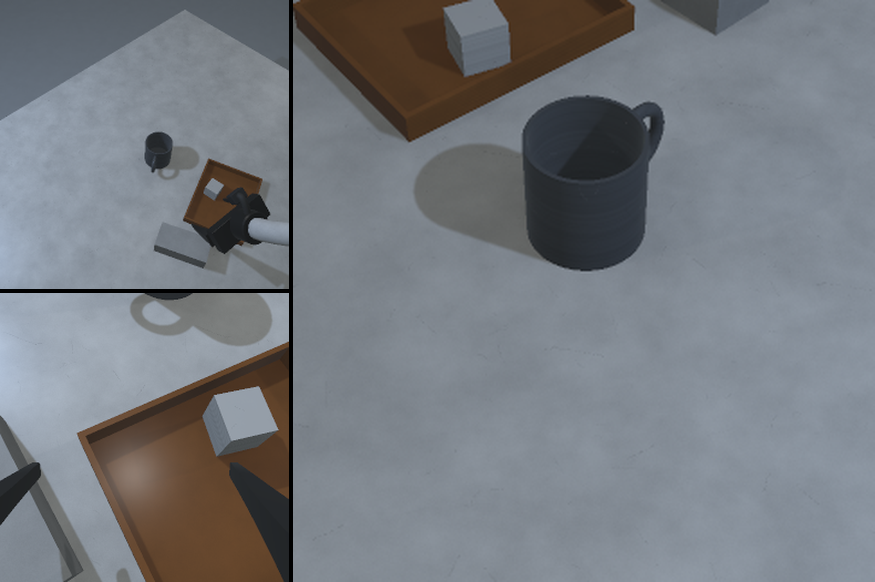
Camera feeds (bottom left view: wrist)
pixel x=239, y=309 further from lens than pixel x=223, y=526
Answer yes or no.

Yes

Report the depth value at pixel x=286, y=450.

Pixel x=286, y=450 sits about 9.9in away.

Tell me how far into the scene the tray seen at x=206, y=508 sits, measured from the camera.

Maybe 9.0in.

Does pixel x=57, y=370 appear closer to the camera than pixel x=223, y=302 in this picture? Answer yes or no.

Yes

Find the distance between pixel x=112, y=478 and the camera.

Close to 9.2in.

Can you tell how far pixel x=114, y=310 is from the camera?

I'd say 11.7in.

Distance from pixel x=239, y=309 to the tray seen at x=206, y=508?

~8.4in

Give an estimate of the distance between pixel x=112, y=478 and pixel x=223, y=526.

3.6in

